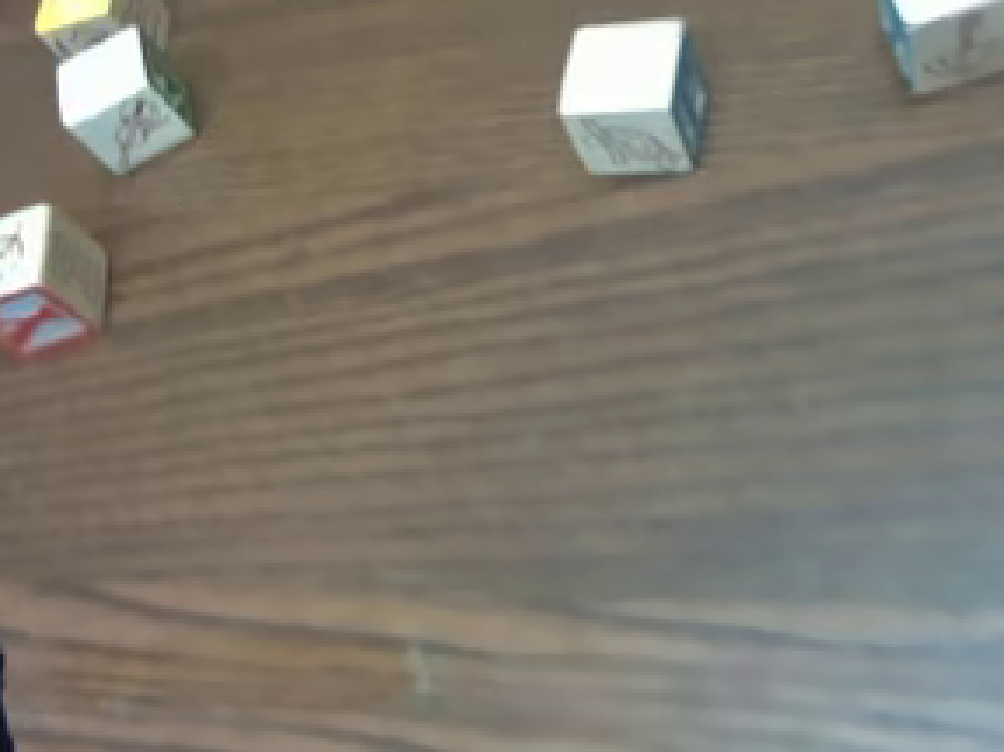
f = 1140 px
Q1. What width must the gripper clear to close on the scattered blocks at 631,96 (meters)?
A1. 0.038

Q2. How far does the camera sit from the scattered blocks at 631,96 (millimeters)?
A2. 289

